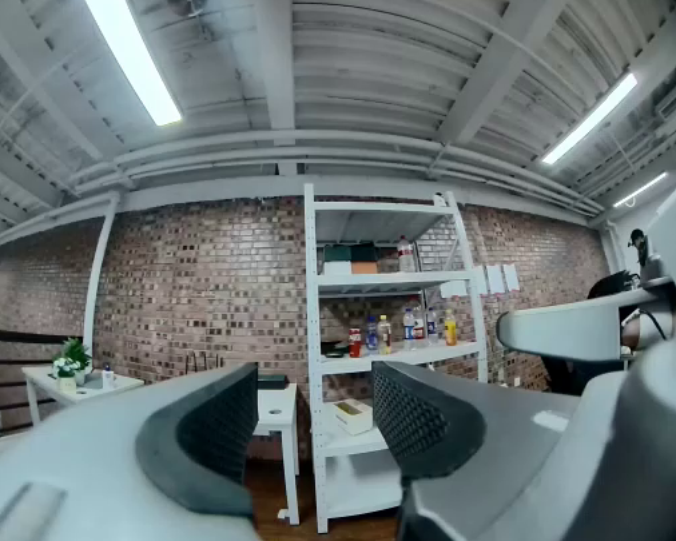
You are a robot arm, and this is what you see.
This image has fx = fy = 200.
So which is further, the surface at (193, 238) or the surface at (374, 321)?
The surface at (193, 238)

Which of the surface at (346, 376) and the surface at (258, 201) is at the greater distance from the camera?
The surface at (258, 201)

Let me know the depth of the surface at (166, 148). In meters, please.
Roughly 1.15 meters

